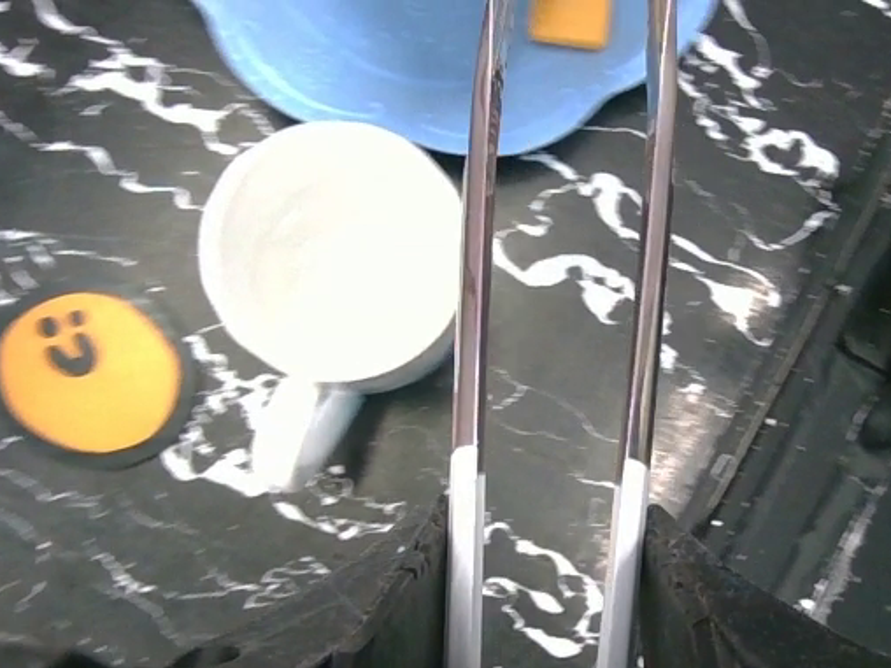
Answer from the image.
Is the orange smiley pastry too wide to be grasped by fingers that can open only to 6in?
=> No.
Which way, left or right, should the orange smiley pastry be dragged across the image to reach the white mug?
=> Right.
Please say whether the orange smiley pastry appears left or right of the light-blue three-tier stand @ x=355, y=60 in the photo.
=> Left.
